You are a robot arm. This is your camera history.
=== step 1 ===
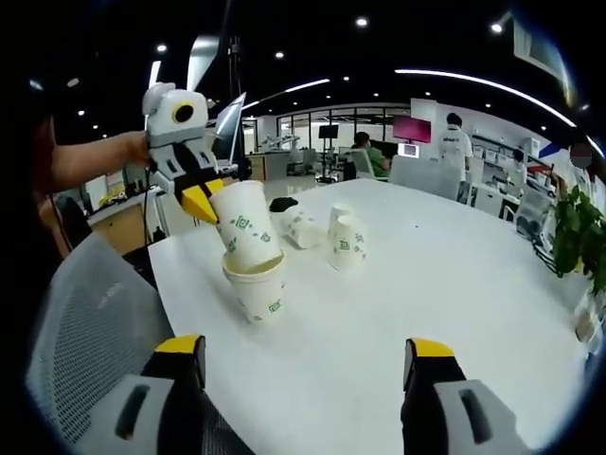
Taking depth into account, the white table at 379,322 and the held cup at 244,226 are 20.8 centimeters apart.
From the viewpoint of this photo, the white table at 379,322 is 24.1 centimeters away.
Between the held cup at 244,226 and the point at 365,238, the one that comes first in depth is the held cup at 244,226.
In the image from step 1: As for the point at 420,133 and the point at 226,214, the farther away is the point at 420,133.
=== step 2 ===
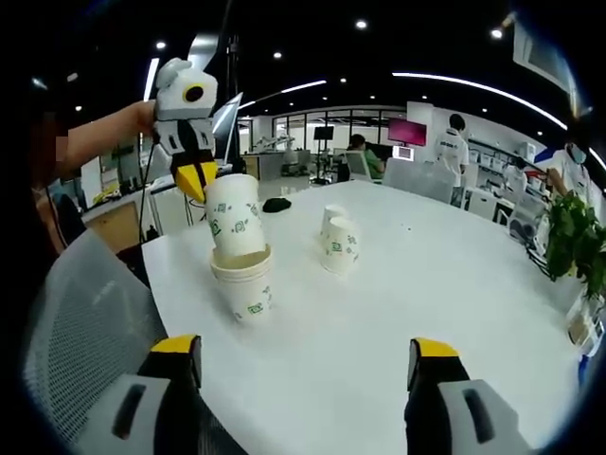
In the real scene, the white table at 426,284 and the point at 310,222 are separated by 35.0 centimeters, point to point.
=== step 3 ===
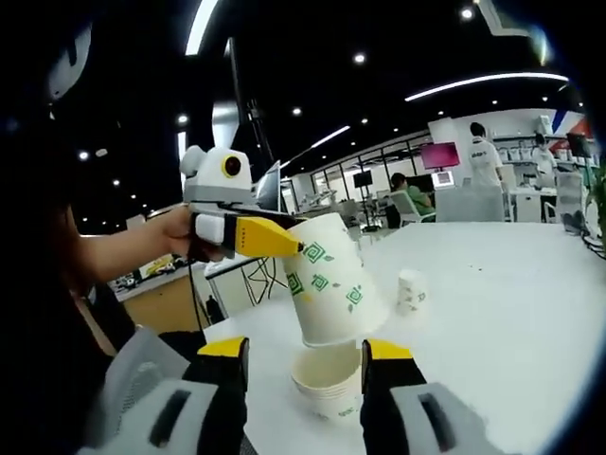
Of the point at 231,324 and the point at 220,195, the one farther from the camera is the point at 231,324.
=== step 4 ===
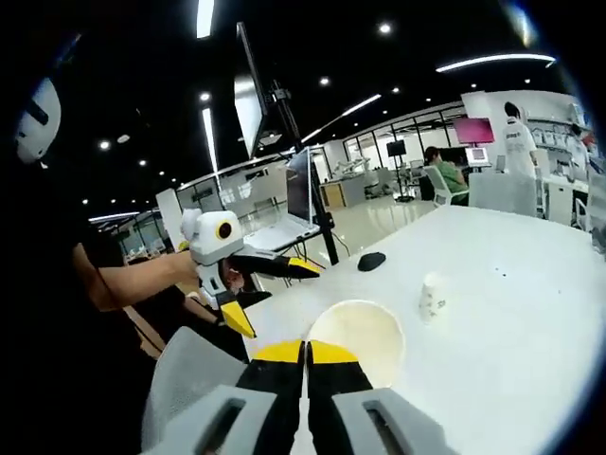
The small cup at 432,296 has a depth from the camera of 30.2 centimeters.
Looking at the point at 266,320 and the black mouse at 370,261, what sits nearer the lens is the point at 266,320.
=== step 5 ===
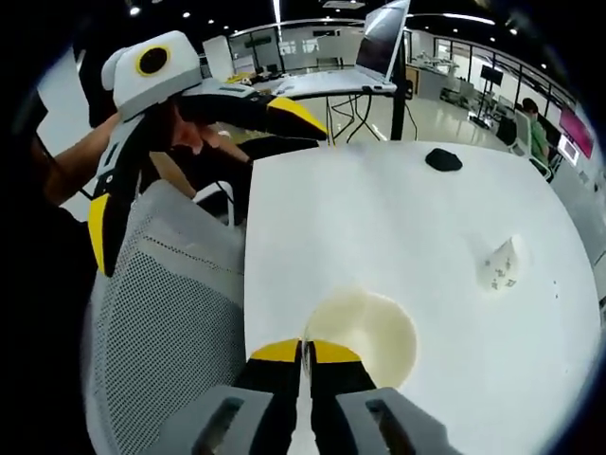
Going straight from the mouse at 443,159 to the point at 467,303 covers 32.1 centimeters.
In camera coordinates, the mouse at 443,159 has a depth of 33.9 centimeters.
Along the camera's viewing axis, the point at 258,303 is 24.2 centimeters out.
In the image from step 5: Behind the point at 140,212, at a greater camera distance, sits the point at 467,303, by 2.6 centimeters.
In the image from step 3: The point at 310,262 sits 12.8 centimeters from the camera.
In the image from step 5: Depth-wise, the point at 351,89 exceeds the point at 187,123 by 14.0 centimeters.
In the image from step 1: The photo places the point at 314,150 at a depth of 510.9 centimeters.
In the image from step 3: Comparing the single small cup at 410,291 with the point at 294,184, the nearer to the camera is the single small cup at 410,291.
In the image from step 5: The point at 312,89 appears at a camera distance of 31.8 centimeters.
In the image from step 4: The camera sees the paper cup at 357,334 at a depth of 12.9 centimeters.
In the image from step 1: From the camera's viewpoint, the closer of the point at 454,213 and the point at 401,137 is the point at 454,213.
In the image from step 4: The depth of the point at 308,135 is 498.5 centimeters.
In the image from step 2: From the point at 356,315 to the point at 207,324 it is 20.7 centimeters.
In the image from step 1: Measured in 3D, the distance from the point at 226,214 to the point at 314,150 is 556.5 centimeters.
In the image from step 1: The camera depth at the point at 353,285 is 31.3 centimeters.
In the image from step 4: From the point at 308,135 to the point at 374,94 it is 233.3 centimeters.
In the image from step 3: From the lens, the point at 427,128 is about 385.7 centimeters away.
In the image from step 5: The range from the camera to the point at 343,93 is 30.8 centimeters.
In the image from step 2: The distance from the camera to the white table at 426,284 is 31.0 centimeters.
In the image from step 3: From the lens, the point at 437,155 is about 219.5 centimeters away.
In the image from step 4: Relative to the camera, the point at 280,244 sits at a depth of 58.4 centimeters.
